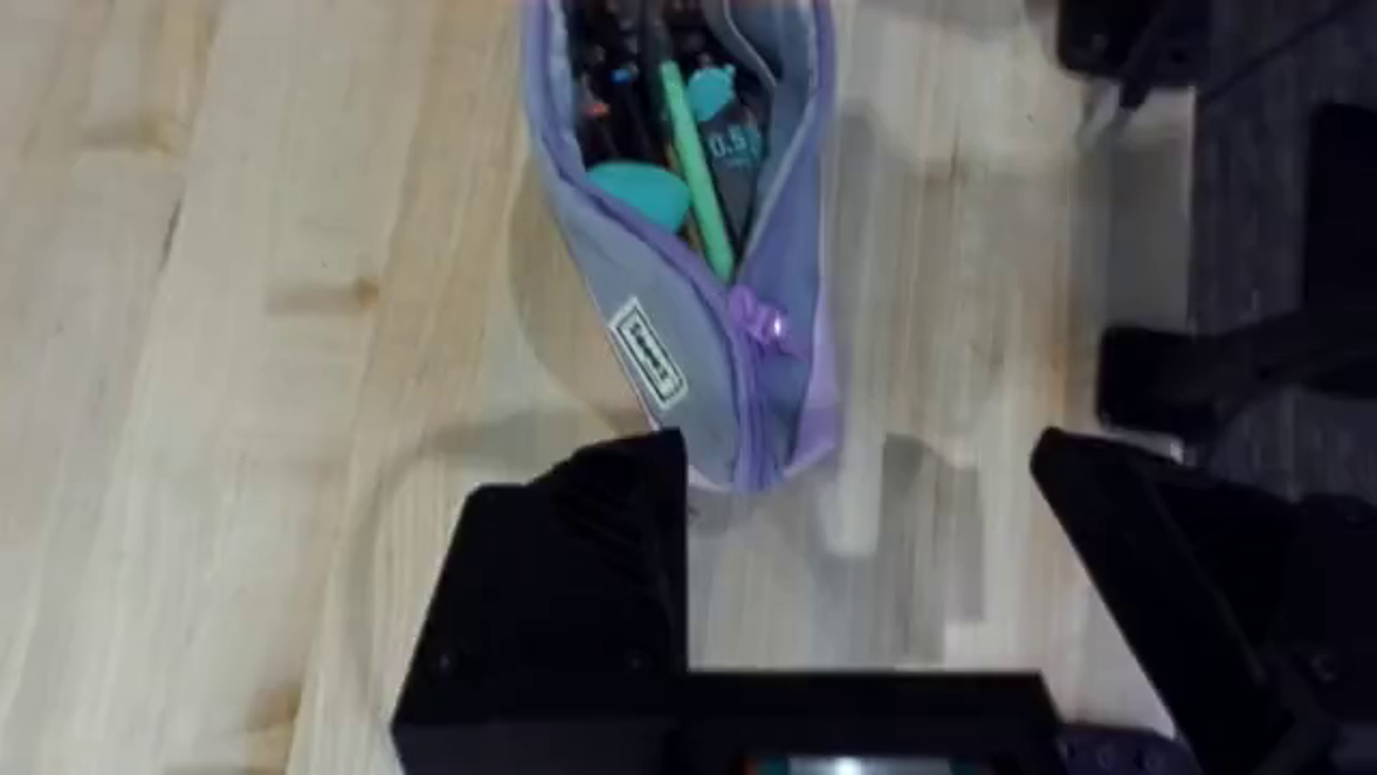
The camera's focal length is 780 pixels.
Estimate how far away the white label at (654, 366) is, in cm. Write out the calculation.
Real span ≈ 4.0 cm
Edge pixels: (620, 311), (677, 402)
Span in the image = √((677 - 620)² + (402 - 311)²) = 107 px
Distance = focal length · real span / span in the image = 780 · 4.0 / 107 = 29.2 cm
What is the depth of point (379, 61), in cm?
34.9
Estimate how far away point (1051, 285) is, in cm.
35.6
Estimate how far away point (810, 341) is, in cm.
30.7
